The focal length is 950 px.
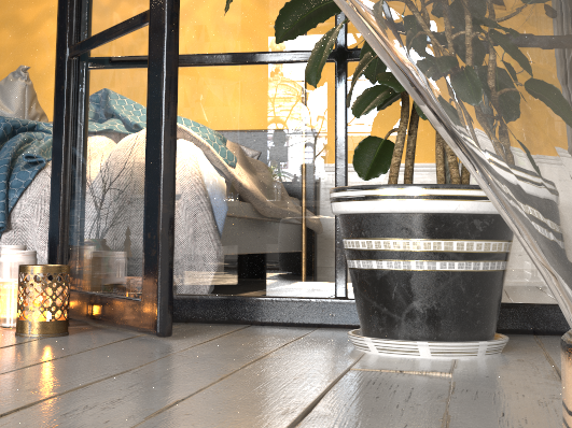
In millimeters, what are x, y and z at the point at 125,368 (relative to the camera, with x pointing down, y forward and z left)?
(235, 1479, 246)

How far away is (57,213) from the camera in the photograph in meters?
2.34

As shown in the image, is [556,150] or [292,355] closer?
[556,150]

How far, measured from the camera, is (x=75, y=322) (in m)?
2.29

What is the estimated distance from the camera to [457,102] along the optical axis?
30 cm

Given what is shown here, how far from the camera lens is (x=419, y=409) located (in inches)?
46.2

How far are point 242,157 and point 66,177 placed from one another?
44 cm

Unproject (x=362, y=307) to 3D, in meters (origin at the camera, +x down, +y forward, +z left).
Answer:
(0.17, 1.76, -0.14)

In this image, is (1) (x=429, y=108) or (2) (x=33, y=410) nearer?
(1) (x=429, y=108)

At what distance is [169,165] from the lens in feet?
6.10

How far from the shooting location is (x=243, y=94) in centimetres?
229

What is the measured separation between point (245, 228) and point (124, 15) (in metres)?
0.58

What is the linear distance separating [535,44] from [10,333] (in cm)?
185

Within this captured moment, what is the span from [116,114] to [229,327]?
0.54m

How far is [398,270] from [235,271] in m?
0.68

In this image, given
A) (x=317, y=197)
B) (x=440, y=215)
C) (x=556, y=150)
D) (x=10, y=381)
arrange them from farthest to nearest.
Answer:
(x=317, y=197) → (x=440, y=215) → (x=10, y=381) → (x=556, y=150)

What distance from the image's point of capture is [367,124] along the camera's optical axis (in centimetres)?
223

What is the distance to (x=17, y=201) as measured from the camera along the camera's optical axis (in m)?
2.79

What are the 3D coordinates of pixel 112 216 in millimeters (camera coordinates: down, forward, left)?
(6, 2079, 379)

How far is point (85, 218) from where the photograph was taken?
7.26ft

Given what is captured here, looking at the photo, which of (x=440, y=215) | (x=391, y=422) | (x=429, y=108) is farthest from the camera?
(x=440, y=215)

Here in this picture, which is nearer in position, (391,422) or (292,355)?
(391,422)

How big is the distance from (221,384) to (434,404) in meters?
0.29
